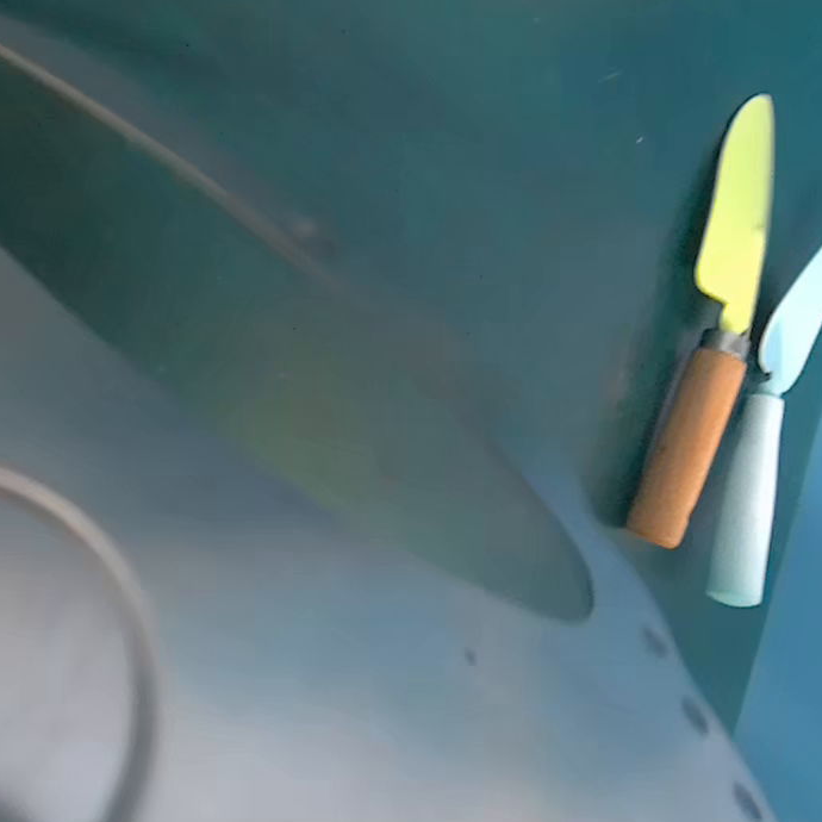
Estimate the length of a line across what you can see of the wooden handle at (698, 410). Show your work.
True size ≈ 8.4 cm
Edges: (649, 541), (726, 339)
Size in pixels = √((726 − 649)² + (541 − 339)²) = 216 px
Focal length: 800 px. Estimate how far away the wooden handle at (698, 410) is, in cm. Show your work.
Distance = focal length × true size ÷ size in pixels = 800 × 8.4 ÷ 216 = 31.1 cm
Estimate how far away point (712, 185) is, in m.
0.328
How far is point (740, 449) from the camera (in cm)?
40.7
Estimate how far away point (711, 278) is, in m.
0.323
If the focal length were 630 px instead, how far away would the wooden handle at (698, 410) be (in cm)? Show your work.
Distance = focal length × true size ÷ size in pixels = 630 × 8.4 ÷ 216 = 24.5 cm
